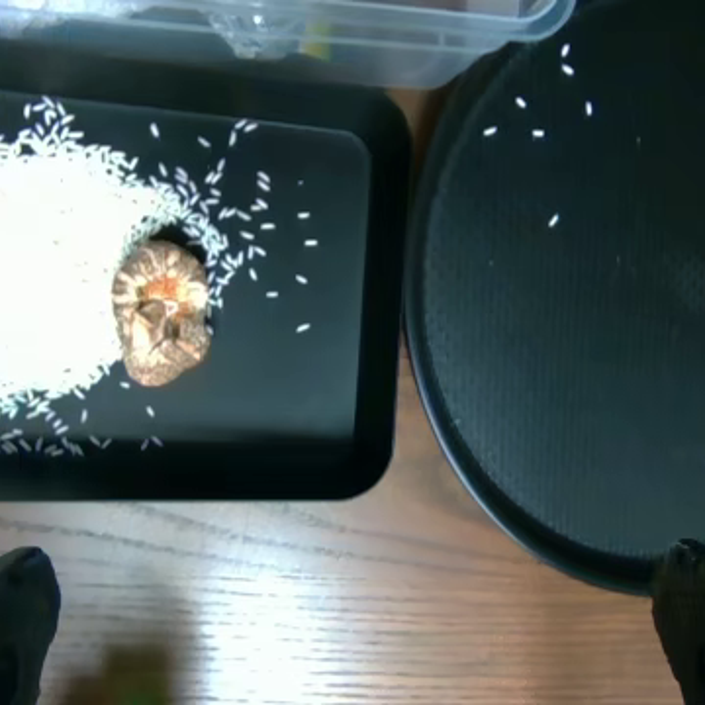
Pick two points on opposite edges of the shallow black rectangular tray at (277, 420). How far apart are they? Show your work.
Physical size ≈ 19.4 cm
Edges: (67, 53), (67, 498)
Size in the image = 498 - 53 = 445 px
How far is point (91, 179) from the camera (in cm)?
29.2
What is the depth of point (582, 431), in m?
0.360
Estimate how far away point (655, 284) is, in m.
0.361
